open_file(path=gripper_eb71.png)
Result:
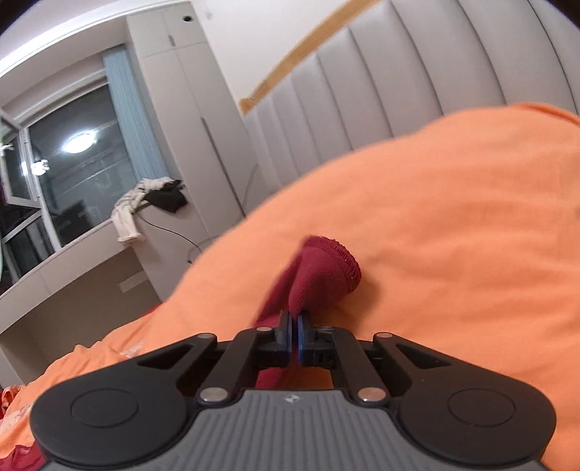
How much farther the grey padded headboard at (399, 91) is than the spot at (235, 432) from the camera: 43 cm.
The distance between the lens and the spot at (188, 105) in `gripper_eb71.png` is 140 cm.
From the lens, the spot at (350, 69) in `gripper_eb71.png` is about 54 cm away.
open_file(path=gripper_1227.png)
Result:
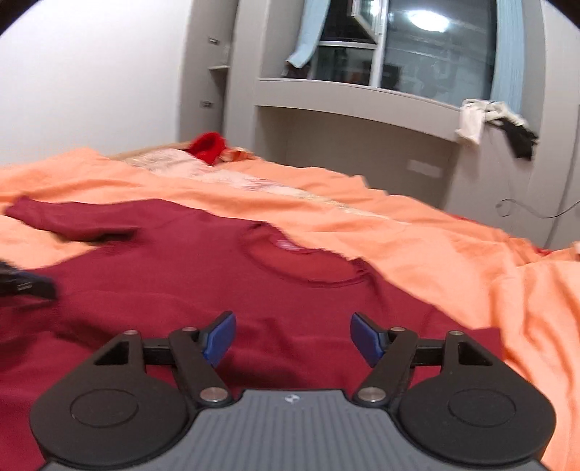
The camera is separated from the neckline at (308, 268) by 28 cm.
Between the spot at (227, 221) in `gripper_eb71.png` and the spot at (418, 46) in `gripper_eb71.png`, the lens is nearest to the spot at (418, 46) in `gripper_eb71.png`.
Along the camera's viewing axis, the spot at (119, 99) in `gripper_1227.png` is 122 cm out.
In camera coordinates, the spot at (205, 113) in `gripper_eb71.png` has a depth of 146 cm.
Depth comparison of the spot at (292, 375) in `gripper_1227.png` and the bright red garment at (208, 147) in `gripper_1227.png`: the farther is the bright red garment at (208, 147) in `gripper_1227.png`.
